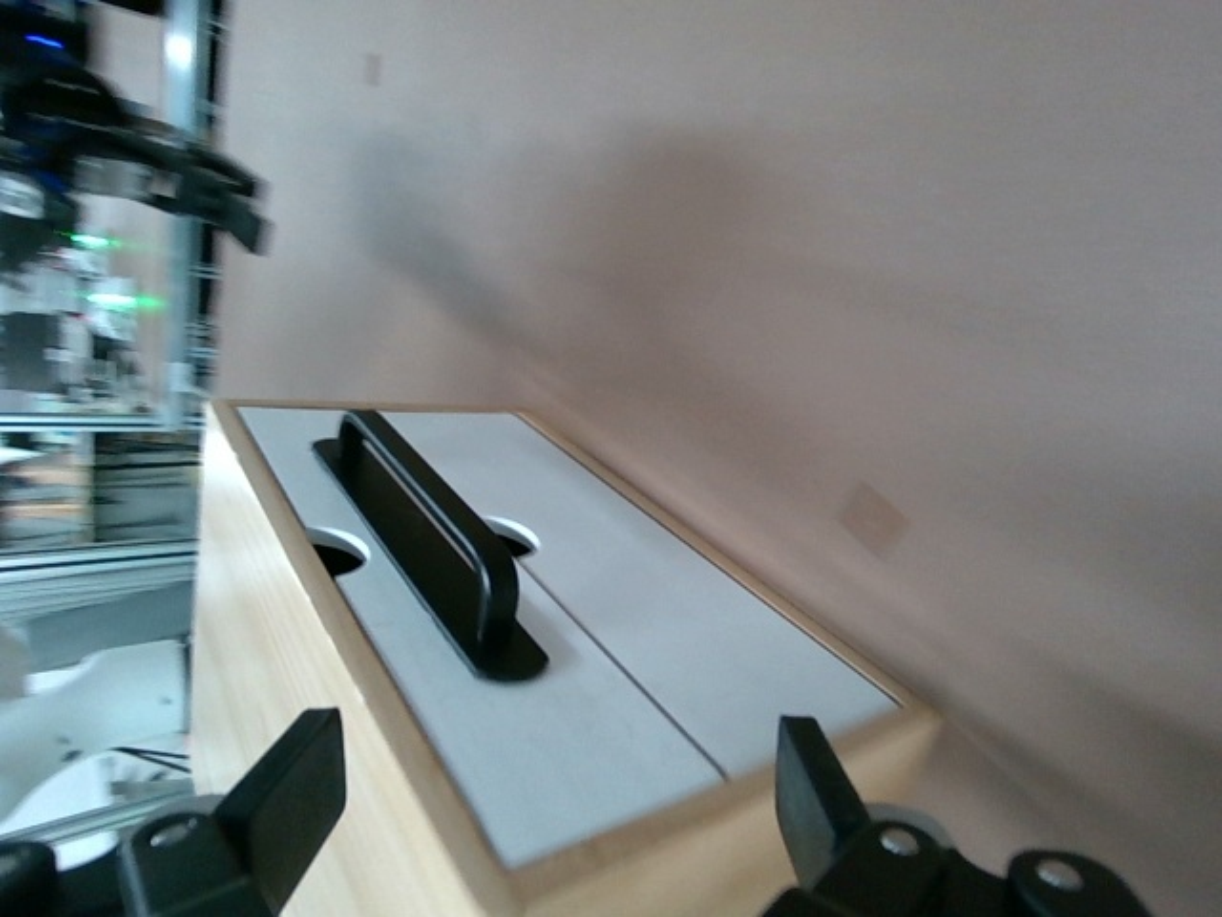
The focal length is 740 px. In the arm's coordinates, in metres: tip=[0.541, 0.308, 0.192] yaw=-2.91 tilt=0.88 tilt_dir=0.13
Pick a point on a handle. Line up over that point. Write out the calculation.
Handle: pixel (443, 549)
Where the gripper would land: (952, 602)
Error right in the picture ~ -0.142 m
Error up in the picture ~ 0.020 m
Picture right, in the arm's axes = (cos(yaw), sin(yaw)) = (cos(-2.91), sin(-2.91)) = (-0.973, -0.230)
Picture up, in the arm's axes = (-sin(yaw), cos(yaw)) = (0.230, -0.973)
Move = error right * picture right + error up * picture up = -0.142 * (-0.973, -0.230) + 0.020 * (0.230, -0.973) = (0.143, 0.013) m
New position = tip + move = (0.541, 0.308) + (0.143, 0.013) = (0.684, 0.321) m
Length of the move = sqrt(0.143**2 + 0.013**2) = 0.144 m
Lined up already (within 0.02 m)? 0.144 >= 0.02, so no
